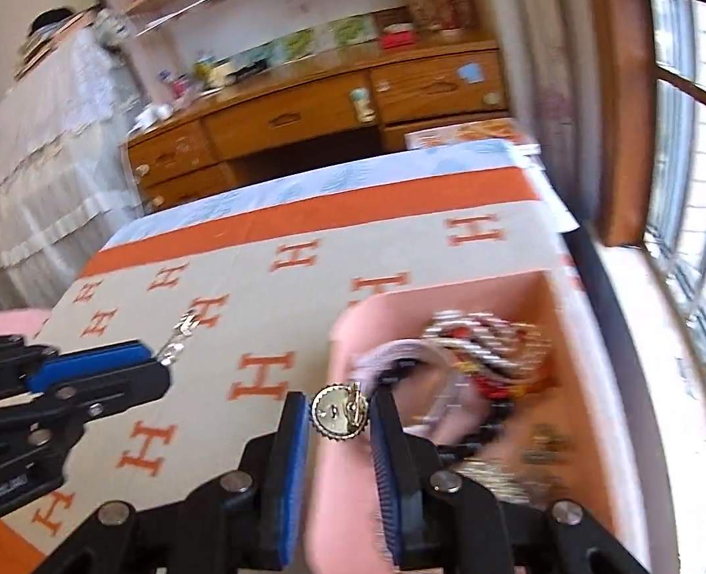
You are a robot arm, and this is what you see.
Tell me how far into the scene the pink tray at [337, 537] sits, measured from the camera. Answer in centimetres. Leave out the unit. 16.2
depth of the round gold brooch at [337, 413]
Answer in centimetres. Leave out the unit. 11.7
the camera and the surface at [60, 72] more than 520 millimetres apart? yep
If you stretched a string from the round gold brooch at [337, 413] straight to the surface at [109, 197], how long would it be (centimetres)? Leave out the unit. 143.8
